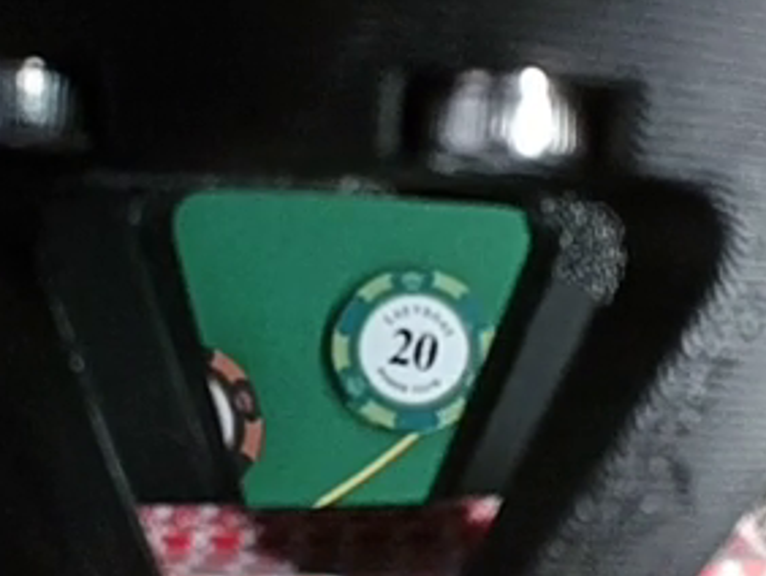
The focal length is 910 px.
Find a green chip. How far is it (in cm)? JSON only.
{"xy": [411, 338], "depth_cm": 22.4}
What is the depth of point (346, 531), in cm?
6.5
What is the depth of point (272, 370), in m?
0.230
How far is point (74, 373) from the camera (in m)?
0.048
